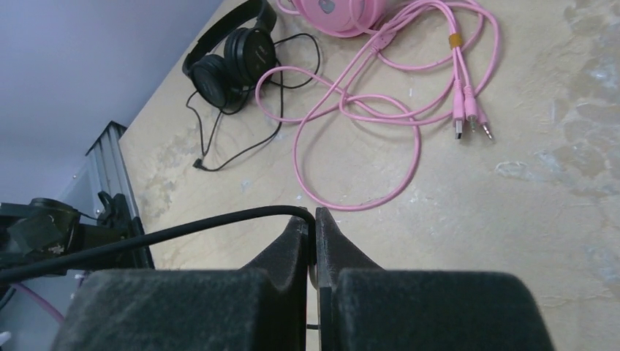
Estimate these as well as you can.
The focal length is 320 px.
**Compare the pink plug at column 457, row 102 and the loose-cabled black headphones: which one is farther from the gripper's fingertips?**
loose-cabled black headphones

**Measured from the camera's view, what's the offset of the pink plug at column 457, row 102 from the pink ear cup at column 326, row 14 in left/right, up/down and forward/back? (in m) Use signs: + is right and up and forward.**
(0.103, -0.107, -0.068)

